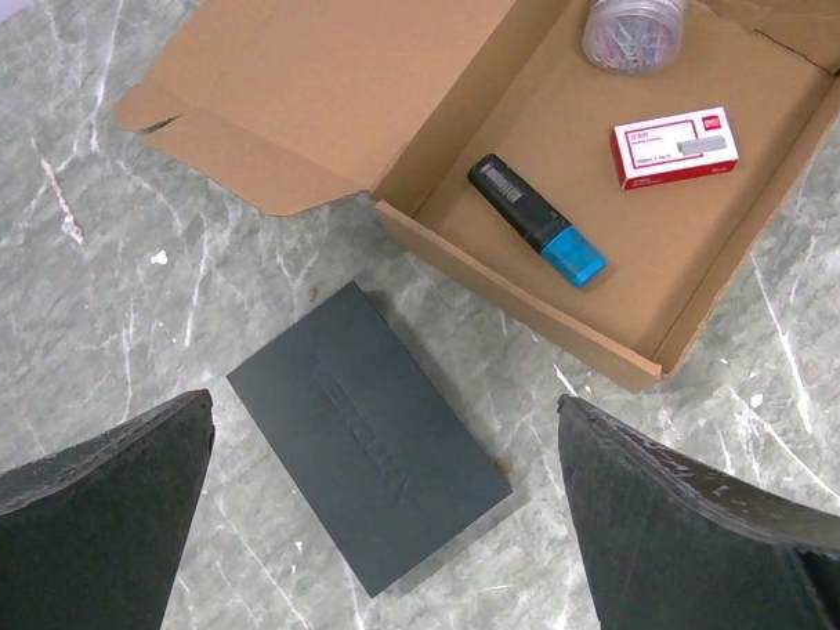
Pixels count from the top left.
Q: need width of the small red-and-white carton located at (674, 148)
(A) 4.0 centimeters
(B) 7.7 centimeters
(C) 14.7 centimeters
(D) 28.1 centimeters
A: A
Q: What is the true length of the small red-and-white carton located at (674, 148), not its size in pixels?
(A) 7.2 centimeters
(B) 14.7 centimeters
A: A
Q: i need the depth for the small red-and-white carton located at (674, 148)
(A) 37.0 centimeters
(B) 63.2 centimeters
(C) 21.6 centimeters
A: A
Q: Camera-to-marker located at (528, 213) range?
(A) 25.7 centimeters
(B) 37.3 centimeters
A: B
